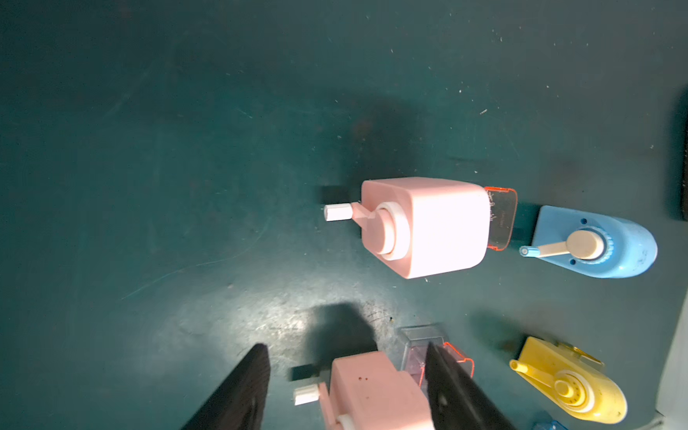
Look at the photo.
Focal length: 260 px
How far off is the surface at x=185, y=245 from whoever took this picture?
Answer:
18.0 cm.
Measure the surface at x=185, y=245 to the surface at x=300, y=168, straight line.
Answer:
9.3 cm.
Tell me the distance from the viewpoint to the surface at x=477, y=35.
Answer:
22.9 cm.
Give the depth of the surface at x=105, y=410 relative to the camera.
Answer:
18.1 cm.
Assess if the surface at x=128, y=118 is at a larger distance from the camera than the surface at x=374, y=348.
Answer:
No.
Can you tell if the surface at x=300, y=168 is closer to the camera than the surface at x=488, y=75?
Answer:
Yes.
For the log: distance between the surface at x=128, y=118 and the surface at x=488, y=75?
Answer:
28.4 cm.
